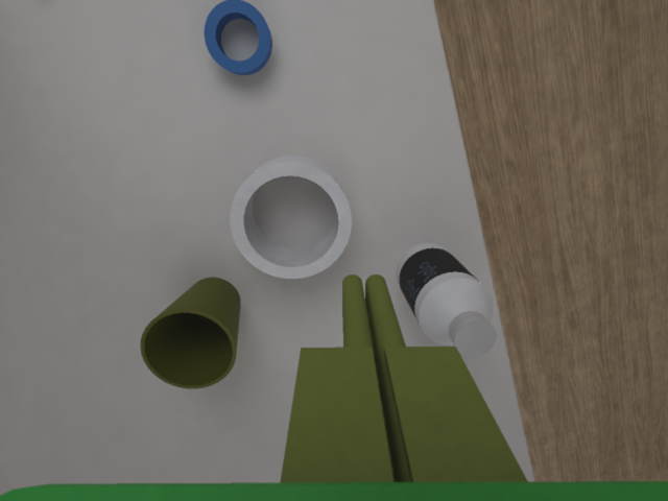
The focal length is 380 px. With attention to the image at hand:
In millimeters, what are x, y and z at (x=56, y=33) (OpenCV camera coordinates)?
(-214, -167, 290)

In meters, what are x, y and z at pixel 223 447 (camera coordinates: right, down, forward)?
(-0.128, 0.229, 0.437)

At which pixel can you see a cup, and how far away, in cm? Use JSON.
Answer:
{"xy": [194, 337], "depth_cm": 35.2}

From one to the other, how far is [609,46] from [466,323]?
139.7cm

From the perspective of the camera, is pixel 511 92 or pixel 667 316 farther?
pixel 667 316

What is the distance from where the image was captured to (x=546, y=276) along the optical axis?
4.760 ft

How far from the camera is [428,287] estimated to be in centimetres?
29.5

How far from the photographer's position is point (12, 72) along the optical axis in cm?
29.7

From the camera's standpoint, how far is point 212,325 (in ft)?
1.229

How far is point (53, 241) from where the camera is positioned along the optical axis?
344 millimetres

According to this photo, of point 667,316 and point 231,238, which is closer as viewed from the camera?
point 231,238

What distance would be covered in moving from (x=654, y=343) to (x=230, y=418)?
6.208ft

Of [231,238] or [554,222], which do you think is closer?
[231,238]

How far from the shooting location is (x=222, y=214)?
0.345m

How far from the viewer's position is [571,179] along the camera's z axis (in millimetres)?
1327

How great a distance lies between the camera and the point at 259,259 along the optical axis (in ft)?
1.021

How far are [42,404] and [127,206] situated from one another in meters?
0.250

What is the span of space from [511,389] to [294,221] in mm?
317
